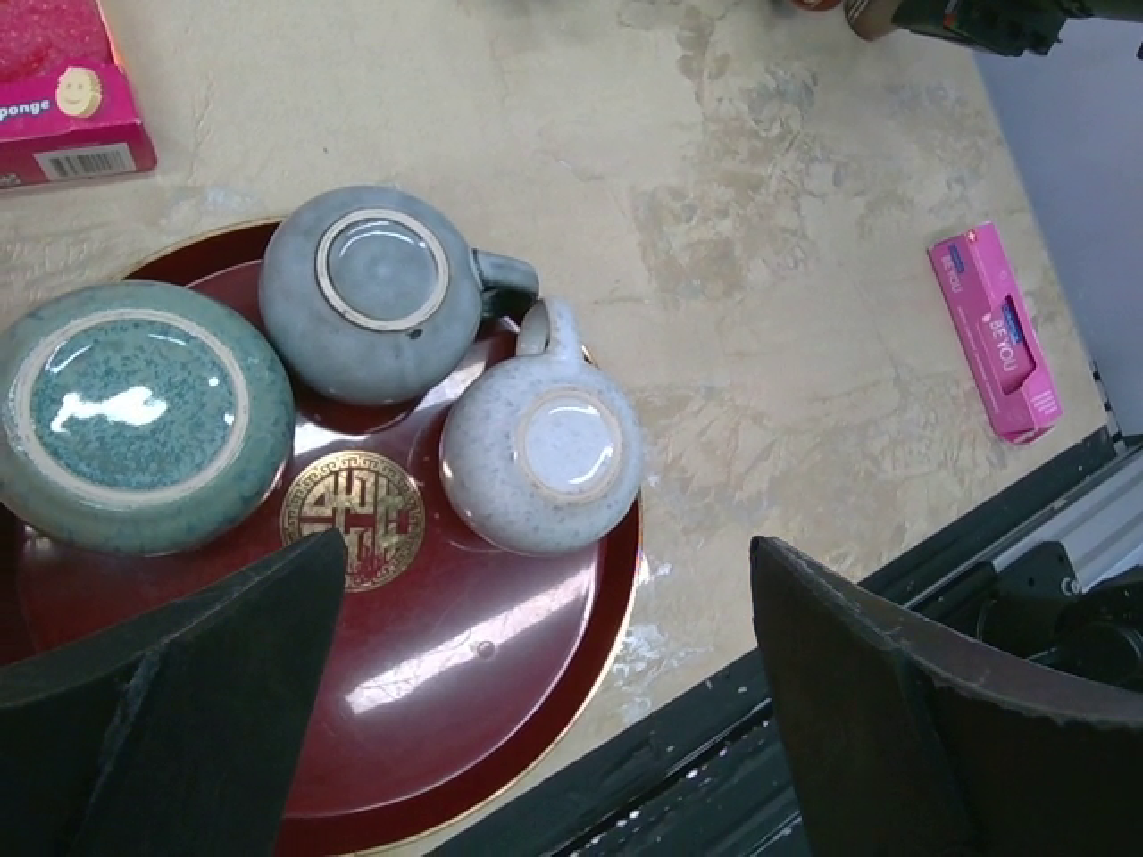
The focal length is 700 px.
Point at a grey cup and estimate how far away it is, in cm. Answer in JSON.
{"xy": [375, 293], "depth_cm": 28.3}
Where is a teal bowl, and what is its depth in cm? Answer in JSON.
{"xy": [149, 406], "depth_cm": 24.6}
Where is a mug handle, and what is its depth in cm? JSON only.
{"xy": [549, 329], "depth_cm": 33.6}
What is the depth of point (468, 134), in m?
0.41
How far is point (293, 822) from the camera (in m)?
0.32
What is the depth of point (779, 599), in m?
0.13
